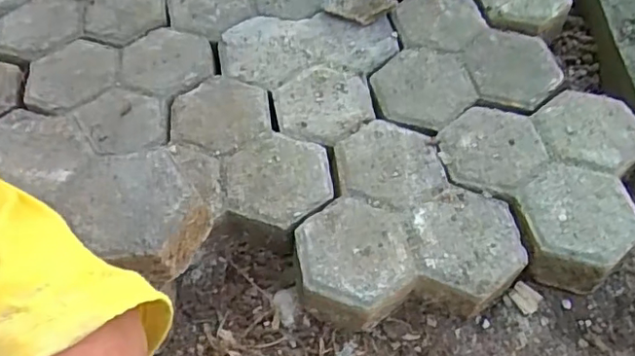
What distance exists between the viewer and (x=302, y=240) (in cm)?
48.9

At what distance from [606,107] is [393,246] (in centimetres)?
26.0

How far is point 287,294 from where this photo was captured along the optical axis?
524mm

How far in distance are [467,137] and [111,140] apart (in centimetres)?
34.6

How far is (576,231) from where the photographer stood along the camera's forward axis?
0.487 m

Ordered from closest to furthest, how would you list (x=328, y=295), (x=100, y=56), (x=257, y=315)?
(x=328, y=295)
(x=257, y=315)
(x=100, y=56)

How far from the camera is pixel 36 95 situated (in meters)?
0.605

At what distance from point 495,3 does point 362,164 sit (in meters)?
0.251

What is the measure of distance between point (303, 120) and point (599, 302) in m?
0.320

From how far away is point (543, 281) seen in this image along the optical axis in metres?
0.520

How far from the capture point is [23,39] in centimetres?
66.2

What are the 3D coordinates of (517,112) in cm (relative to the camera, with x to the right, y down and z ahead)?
(19.7, -6.5, 56.7)

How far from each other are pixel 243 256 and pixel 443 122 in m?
0.234

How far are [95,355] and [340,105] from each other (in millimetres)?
430

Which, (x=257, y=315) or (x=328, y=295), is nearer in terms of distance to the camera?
(x=328, y=295)

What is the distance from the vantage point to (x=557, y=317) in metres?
0.512

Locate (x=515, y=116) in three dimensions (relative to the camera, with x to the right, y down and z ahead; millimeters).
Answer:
(193, -60, 561)

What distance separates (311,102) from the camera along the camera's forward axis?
579 mm

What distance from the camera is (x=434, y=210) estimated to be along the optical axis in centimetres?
50.9

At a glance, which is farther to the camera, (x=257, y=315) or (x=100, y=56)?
(x=100, y=56)

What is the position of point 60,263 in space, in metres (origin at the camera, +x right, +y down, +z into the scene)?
(-0.084, 0.028, 0.188)

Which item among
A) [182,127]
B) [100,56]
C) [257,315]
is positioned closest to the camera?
[257,315]

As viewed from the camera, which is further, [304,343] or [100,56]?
[100,56]
